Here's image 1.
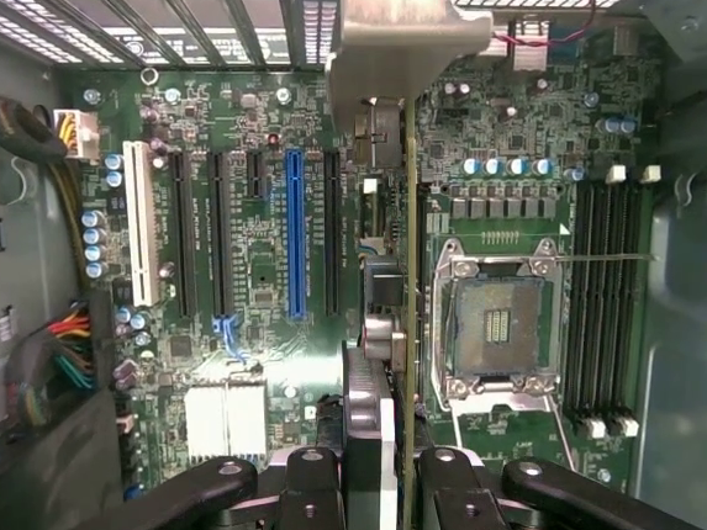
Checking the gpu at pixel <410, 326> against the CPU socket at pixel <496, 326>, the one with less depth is the gpu.
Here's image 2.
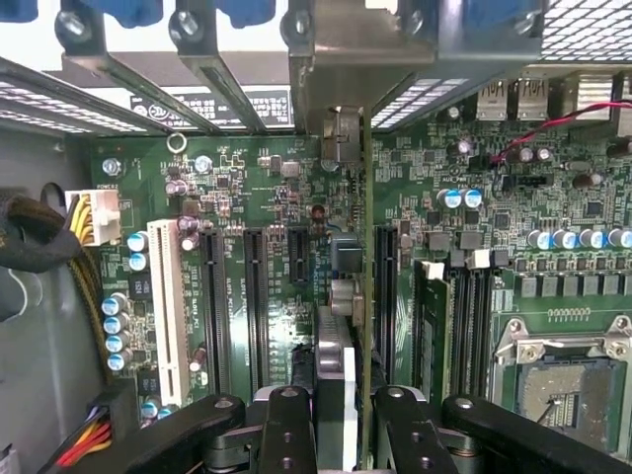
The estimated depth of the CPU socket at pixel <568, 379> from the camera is 19.8 centimeters.
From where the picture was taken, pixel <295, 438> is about 8.2 centimeters away.
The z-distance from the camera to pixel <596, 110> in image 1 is 27.4 centimeters.
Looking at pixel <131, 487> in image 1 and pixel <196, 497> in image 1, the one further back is pixel <131, 487> in image 1.
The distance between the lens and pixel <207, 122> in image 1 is 25.8 centimeters.
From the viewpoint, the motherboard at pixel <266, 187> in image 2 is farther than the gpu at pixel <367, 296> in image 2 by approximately 6.2 centimeters.
